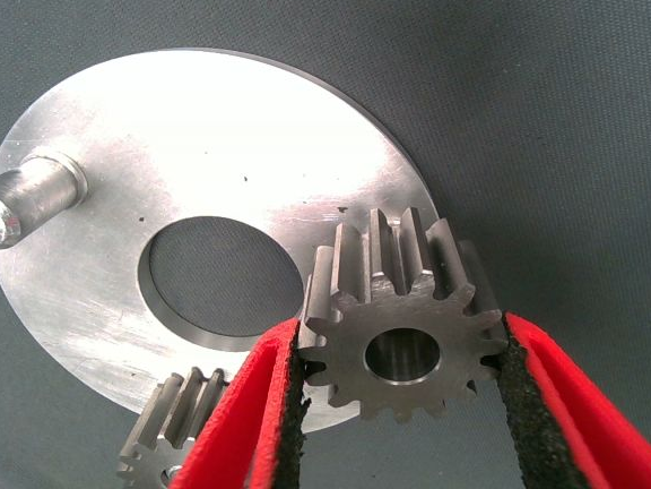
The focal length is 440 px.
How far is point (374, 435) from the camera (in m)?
0.171
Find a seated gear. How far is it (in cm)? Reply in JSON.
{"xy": [178, 438], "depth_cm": 12.7}
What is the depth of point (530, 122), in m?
0.113
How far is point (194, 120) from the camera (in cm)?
10.8
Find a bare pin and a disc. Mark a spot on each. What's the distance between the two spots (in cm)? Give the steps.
Bare pin: pixel (35, 196), depth ≈ 10.1 cm
Disc: pixel (223, 162), depth ≈ 11.3 cm
Offset in the image plane ≈ 4.2 cm
Depth offset = 11.3 − 10.1 = 1.2 cm
Straight-line distance = √(offset in the image plane² + depth offset²) = √(4.2² + 1.2²) = 4.4 cm
